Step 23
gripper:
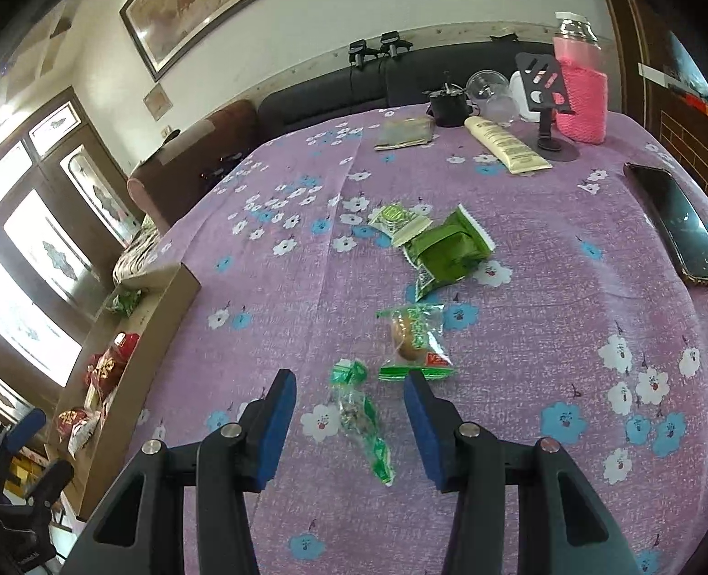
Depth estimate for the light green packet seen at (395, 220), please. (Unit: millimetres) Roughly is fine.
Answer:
about 211 millimetres
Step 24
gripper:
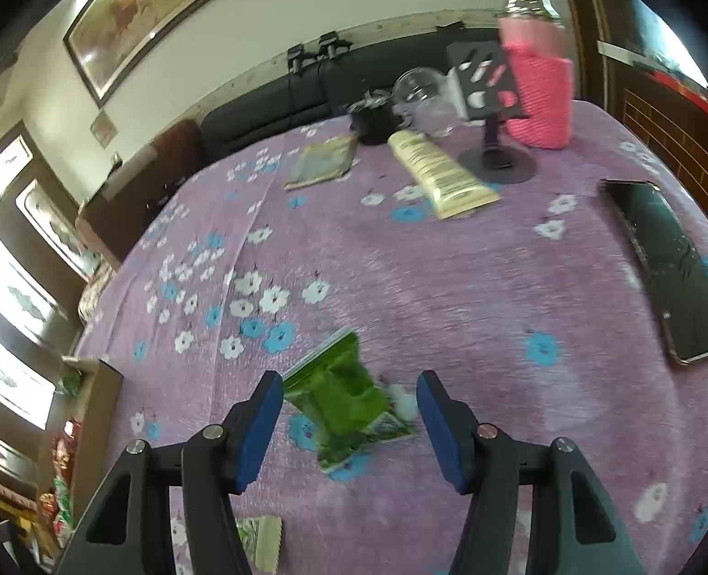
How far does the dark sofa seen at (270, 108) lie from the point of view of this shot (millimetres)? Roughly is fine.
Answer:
about 1134 millimetres
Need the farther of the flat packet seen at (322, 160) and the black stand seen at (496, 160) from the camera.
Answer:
the flat packet
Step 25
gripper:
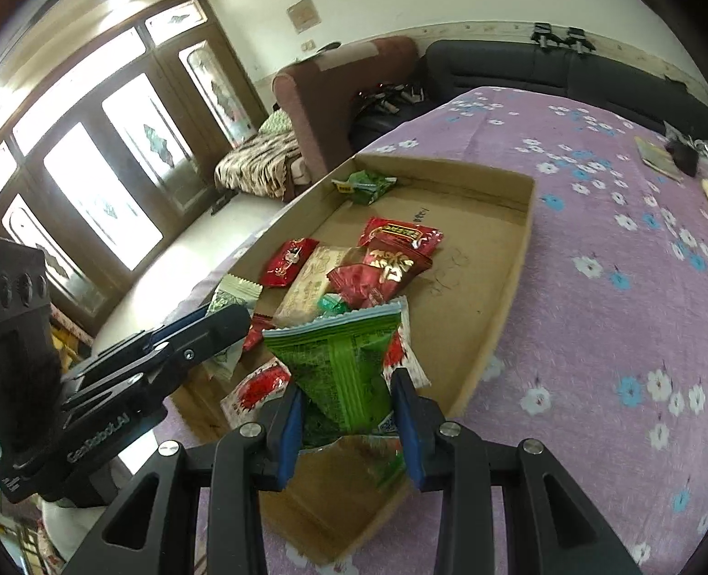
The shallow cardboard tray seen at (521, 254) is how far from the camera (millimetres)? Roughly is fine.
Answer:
about 151 millimetres
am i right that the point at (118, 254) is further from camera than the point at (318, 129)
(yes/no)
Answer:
yes
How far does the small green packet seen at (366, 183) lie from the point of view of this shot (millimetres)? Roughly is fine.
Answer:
about 268 millimetres
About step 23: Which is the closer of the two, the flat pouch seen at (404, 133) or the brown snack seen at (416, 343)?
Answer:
the brown snack
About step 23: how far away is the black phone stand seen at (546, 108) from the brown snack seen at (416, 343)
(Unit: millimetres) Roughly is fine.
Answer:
about 313 millimetres
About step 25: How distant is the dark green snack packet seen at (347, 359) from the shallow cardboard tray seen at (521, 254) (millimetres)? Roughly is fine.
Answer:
about 128 millimetres
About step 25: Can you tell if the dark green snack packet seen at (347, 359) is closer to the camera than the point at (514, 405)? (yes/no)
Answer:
yes
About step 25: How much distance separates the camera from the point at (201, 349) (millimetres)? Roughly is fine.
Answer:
about 114 millimetres
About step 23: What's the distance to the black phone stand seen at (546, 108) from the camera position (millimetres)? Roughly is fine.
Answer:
about 216 millimetres
